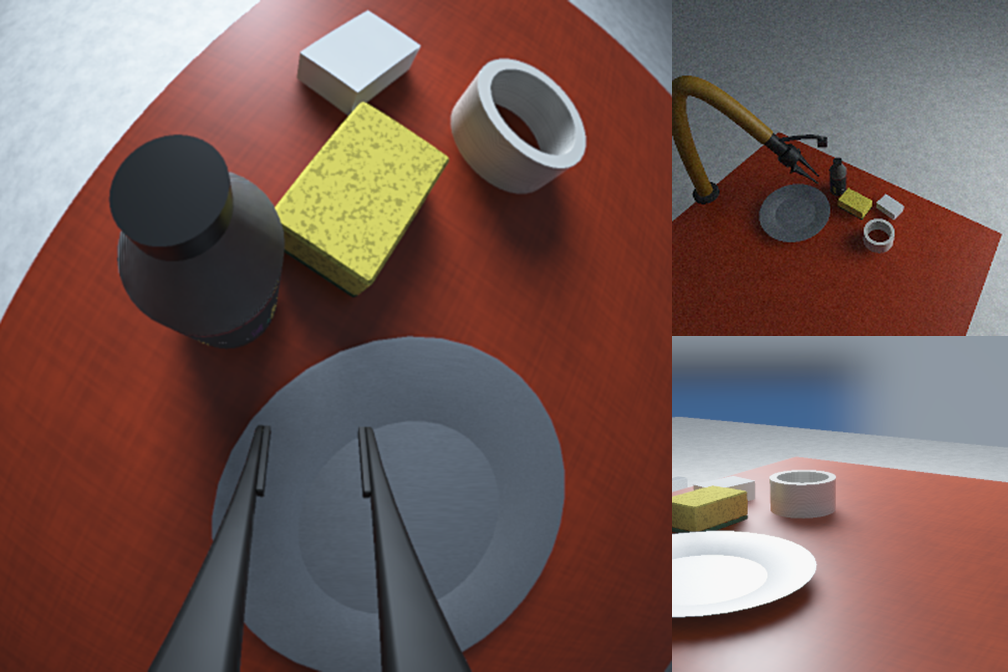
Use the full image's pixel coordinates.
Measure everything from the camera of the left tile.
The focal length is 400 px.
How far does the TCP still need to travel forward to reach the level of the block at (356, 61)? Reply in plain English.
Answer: To be level with the block at (356, 61), the gripper must still advance 20.7 cm.
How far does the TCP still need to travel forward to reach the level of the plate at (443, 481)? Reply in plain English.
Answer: To be level with the plate at (443, 481), the gripper must still advance 4.6 cm.
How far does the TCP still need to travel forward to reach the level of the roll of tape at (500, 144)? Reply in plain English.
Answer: To be level with the roll of tape at (500, 144), the gripper must still advance 16.7 cm.
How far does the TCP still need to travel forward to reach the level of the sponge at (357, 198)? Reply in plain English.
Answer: To be level with the sponge at (357, 198), the gripper must still advance 12.2 cm.
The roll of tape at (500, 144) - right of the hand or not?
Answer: yep
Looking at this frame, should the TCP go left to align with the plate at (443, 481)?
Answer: nope
